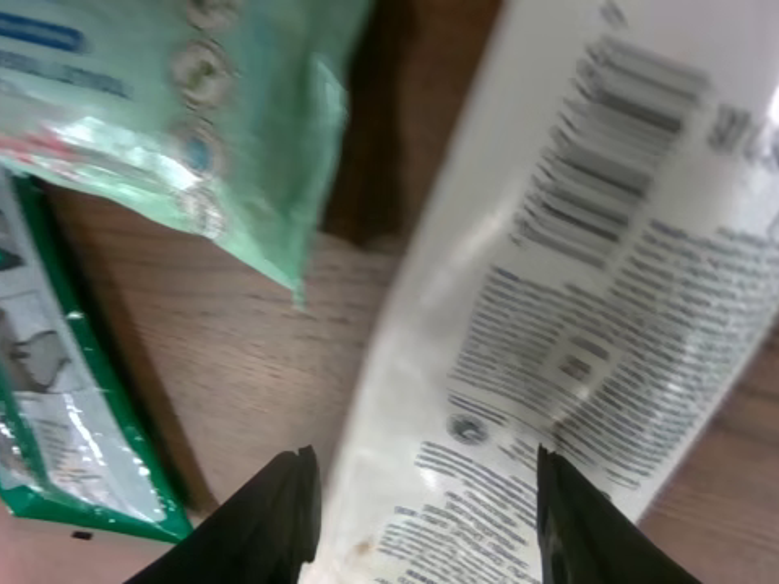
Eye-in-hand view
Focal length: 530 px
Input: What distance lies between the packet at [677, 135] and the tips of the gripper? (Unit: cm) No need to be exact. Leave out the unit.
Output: 7
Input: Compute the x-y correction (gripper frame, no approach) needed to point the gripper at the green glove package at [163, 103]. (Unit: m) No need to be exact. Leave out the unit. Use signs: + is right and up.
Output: [-0.05, 0.06]
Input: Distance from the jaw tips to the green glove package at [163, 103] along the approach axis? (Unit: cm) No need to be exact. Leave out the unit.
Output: 4
